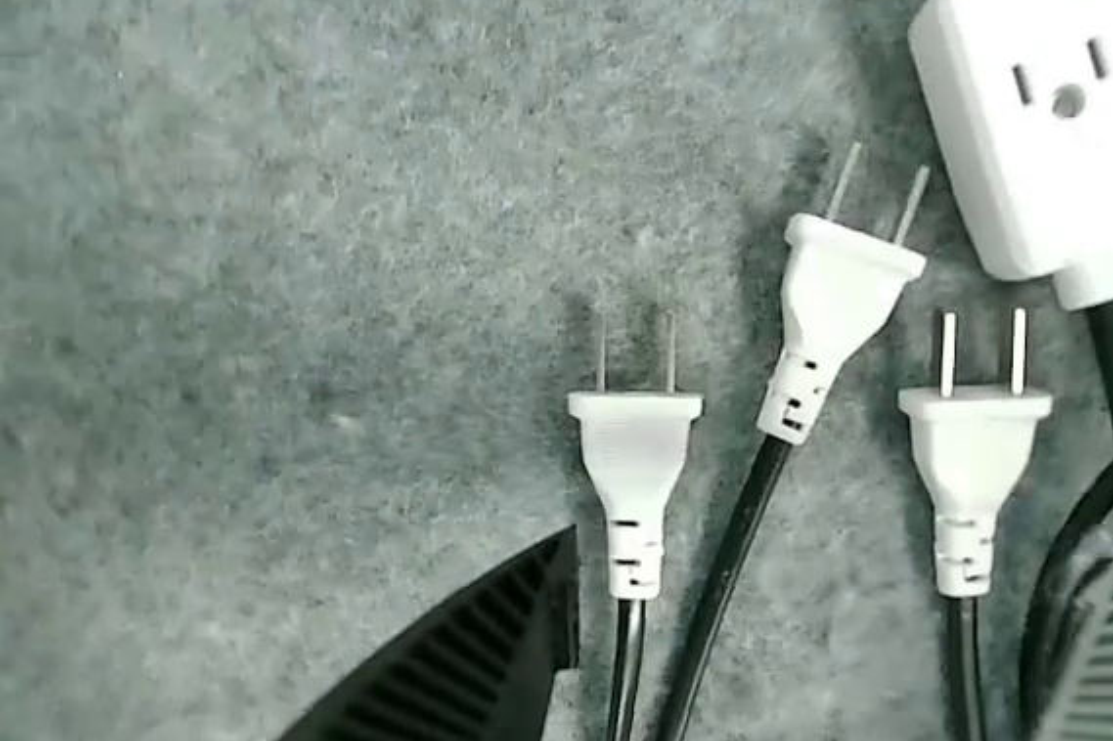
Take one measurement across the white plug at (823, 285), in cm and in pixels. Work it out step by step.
Real span ≈ 1.9 cm
Opposite edges: (789, 262), (881, 325)
Apparent span = √((881 − 789)² + (325 − 262)²) = 112 px
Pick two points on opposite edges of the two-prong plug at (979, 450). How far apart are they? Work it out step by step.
Real span ≈ 2.0 cm
Opposite edges: (915, 464), (1034, 439)
Apparent span = √((1034 − 915)² + (464 − 439)²) = 122 px
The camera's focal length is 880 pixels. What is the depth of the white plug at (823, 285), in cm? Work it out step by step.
Distance = focal length × real span / apparent span = 880 × 1.9 / 112 = 14.9 cm
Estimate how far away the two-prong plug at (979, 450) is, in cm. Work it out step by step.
Distance = focal length × real span / apparent span = 880 × 2.0 / 122 = 14.4 cm
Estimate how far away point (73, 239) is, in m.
0.169
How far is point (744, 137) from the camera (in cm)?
15.8
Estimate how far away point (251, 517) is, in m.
0.174
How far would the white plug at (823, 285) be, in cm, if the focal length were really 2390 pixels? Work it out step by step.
Distance = focal length × real span / apparent span = 2390 × 1.9 / 112 = 40.5 cm
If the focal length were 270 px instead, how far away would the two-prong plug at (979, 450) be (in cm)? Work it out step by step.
Distance = focal length × real span / apparent span = 270 × 2.0 / 122 = 4.4 cm
